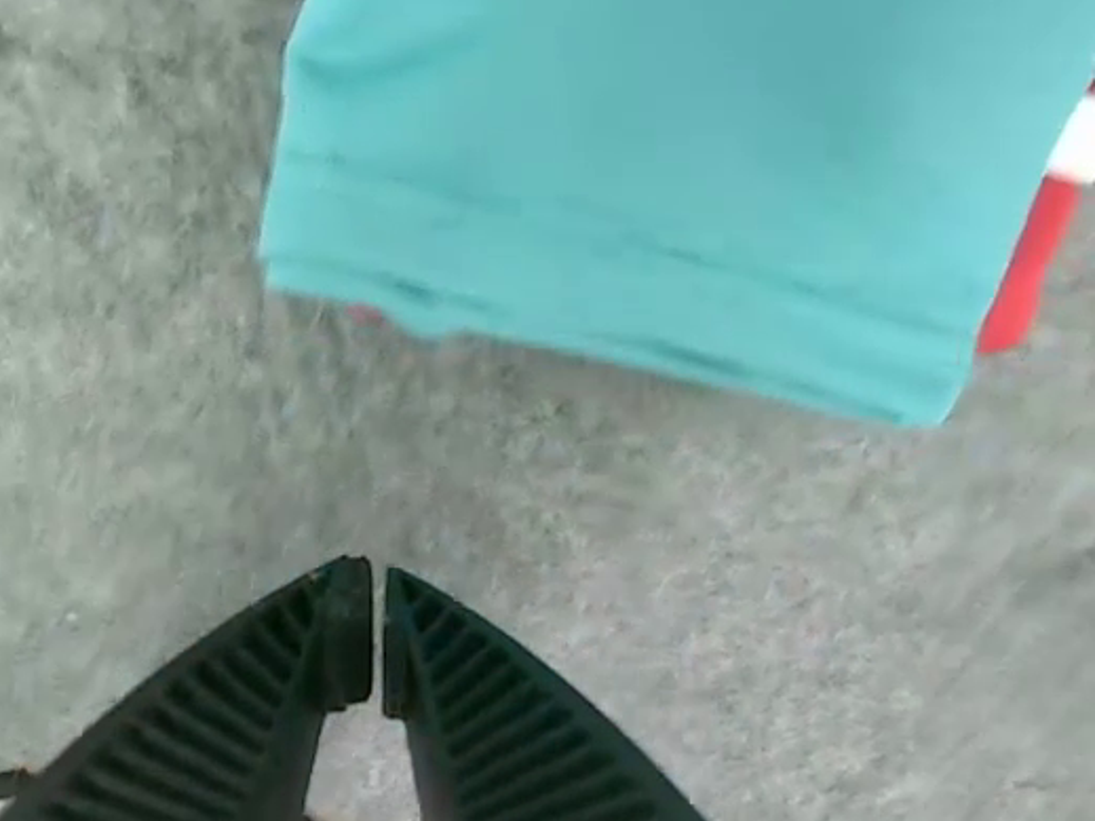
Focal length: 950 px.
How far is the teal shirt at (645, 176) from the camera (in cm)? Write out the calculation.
Physical size ≈ 13.5 cm
Endpoints: (271, 176), (1041, 176)
Apparent size = 1041 - 271 = 770 px
Depth = focal length * physical size / apparent size = 950 * 13.5 / 770 = 16.7 cm
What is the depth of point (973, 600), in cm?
25.4
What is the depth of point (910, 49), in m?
0.162
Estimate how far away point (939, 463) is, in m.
0.241
